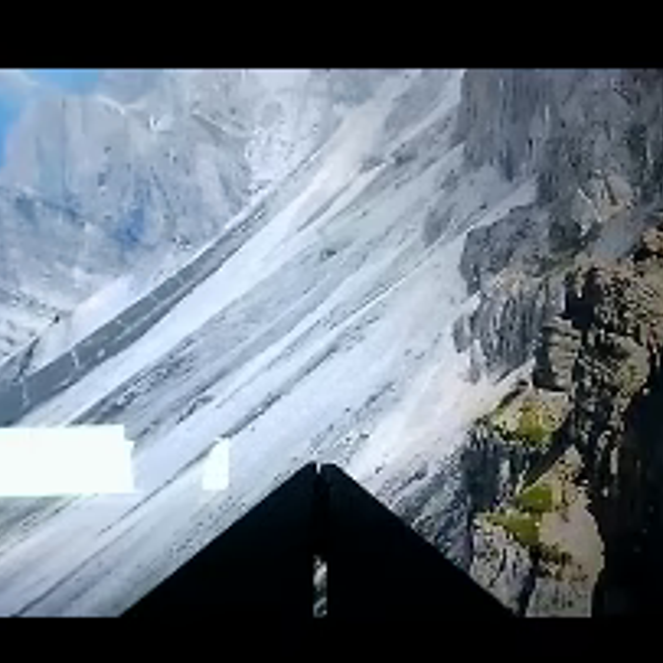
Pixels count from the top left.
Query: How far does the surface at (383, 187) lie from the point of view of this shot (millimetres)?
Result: That's 433 millimetres.
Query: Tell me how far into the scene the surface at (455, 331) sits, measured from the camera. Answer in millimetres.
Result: It's roughly 442 millimetres from the lens.
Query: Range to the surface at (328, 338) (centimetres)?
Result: It's about 42.9 centimetres away.
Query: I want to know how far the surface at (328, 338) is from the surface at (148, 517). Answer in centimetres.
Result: ~13.6 centimetres
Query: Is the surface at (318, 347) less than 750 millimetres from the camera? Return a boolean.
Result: true
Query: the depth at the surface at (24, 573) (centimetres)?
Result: Around 40.0 centimetres.
